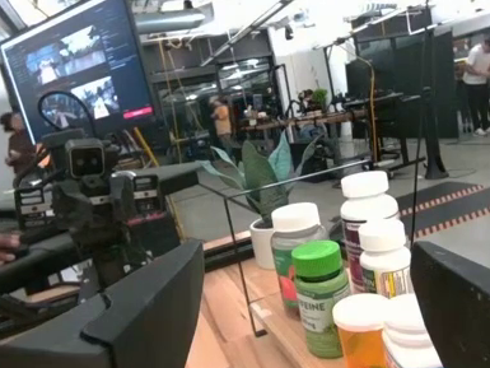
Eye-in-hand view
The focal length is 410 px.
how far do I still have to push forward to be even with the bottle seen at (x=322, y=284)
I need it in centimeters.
20.5 cm ahead.

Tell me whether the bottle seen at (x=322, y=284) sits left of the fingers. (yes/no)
no

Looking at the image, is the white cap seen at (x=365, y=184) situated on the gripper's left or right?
Looks like right.

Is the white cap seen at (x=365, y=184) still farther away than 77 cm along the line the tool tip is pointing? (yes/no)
no

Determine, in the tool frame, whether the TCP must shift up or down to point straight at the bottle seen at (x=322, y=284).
Go down.

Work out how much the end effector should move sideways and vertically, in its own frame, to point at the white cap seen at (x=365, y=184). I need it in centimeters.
Go 8.9 cm right and 10.0 cm down.

